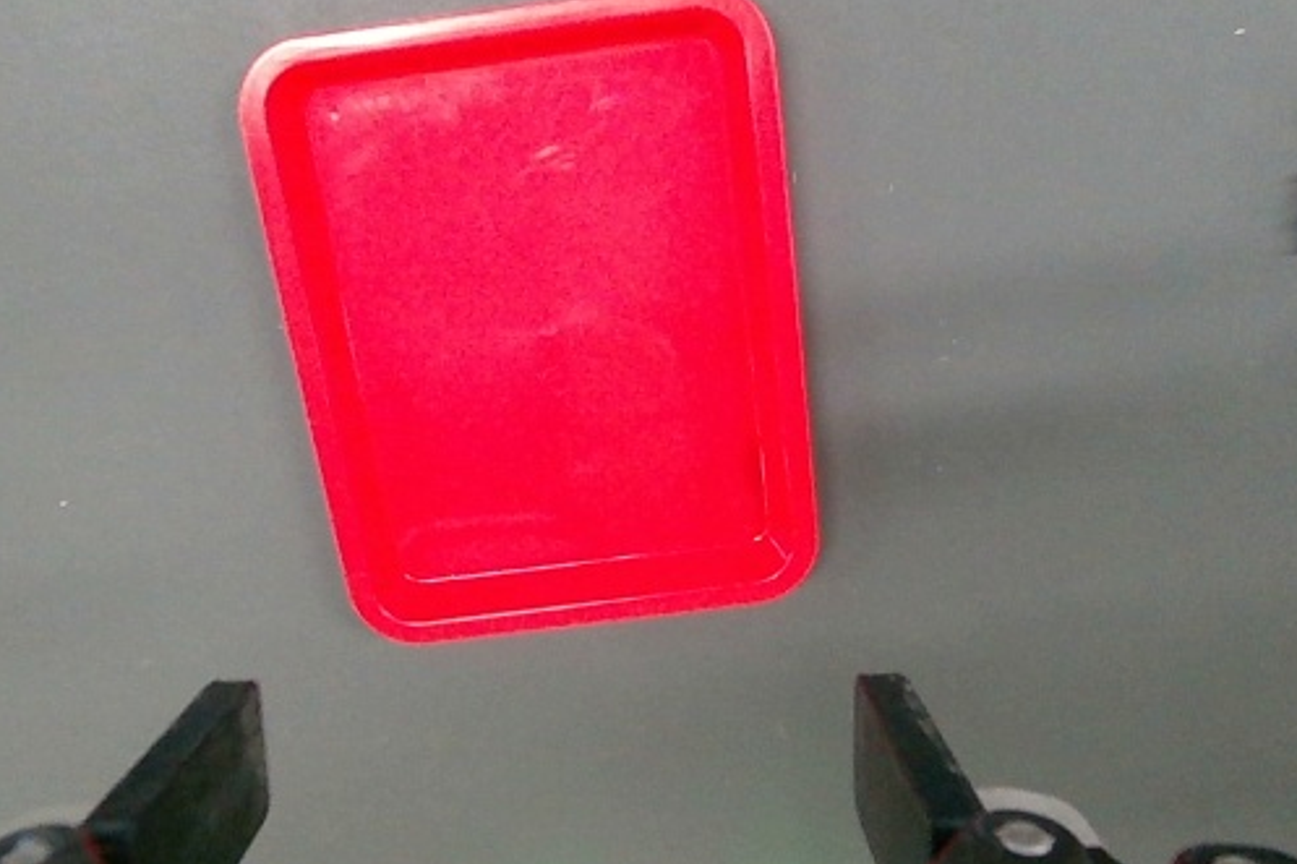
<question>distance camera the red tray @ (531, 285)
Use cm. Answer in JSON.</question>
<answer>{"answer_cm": 54.8}</answer>
